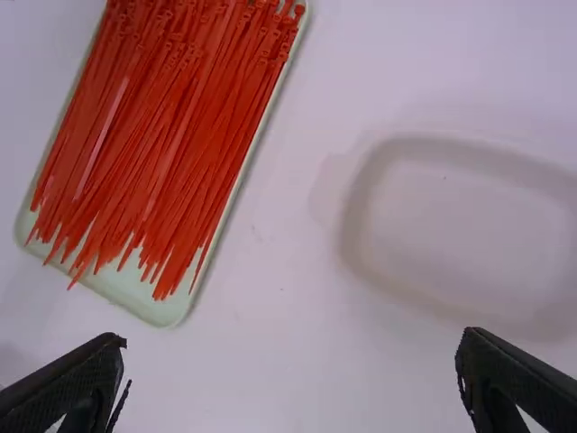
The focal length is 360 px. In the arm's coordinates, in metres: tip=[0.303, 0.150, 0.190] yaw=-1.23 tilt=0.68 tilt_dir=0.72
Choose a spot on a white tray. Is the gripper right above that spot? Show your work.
White tray: at (451, 226)
Spot straight below the gripper: (366, 302)
Offset right in the image ≈ 0.072 m
Offset up in the image ≈ 0.063 m
Image right, in the arm's axes = (cos(yaw), sin(yaw)) = (cos(-1.23), sin(-1.23)) = (0.334, -0.942)
Image up, in the arm's axes = (-sin(yaw), cos(yaw)) = (0.942, 0.334)
Move = offset right × image right + offset up × image up = 0.072 × (0.334, -0.942) + 0.063 × (0.942, 0.334) = (0.083, -0.047) m
Target = tip + move = (0.303, 0.150) + (0.083, -0.047) = (0.386, 0.103) m
Length of the move = √(0.083² + (-0.047)²) = 0.095 m
Lined up (within 0.02 m)? 0.095 ≥ 0.02, so no
